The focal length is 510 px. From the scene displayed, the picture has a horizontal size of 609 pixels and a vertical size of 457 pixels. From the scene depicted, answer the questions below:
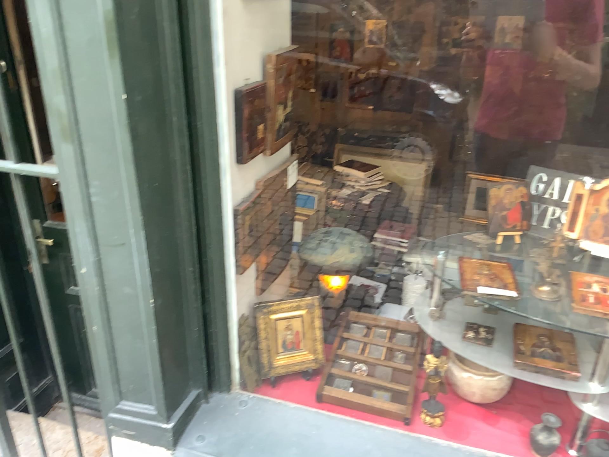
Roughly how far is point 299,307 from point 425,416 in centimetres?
46

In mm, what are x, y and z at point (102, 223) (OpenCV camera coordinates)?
(-421, -11, 1082)

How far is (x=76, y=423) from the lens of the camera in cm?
152

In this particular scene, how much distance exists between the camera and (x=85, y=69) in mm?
960

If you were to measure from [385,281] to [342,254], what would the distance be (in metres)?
0.29

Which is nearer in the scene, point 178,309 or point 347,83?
point 347,83

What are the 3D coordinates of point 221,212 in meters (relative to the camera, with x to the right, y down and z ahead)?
(-0.19, -0.04, 1.20)

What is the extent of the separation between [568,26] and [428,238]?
0.47 m

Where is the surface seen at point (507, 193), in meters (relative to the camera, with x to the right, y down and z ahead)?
(0.41, -0.07, 1.00)

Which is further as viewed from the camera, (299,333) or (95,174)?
(299,333)

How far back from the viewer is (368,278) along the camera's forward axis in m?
1.18

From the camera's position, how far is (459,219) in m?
1.05

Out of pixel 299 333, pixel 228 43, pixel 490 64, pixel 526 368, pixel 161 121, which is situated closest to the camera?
pixel 490 64

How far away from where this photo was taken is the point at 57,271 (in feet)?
7.02

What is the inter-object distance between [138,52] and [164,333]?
2.07 feet

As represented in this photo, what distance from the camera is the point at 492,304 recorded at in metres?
1.27

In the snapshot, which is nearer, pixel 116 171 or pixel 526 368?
pixel 116 171

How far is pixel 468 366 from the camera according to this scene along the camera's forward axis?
140 cm

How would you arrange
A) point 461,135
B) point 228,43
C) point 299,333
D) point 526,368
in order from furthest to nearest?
point 299,333
point 526,368
point 228,43
point 461,135

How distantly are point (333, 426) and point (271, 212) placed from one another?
59cm

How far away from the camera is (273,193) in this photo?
53.7 inches

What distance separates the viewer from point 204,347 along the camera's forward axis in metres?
1.35

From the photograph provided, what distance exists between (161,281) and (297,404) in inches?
21.1
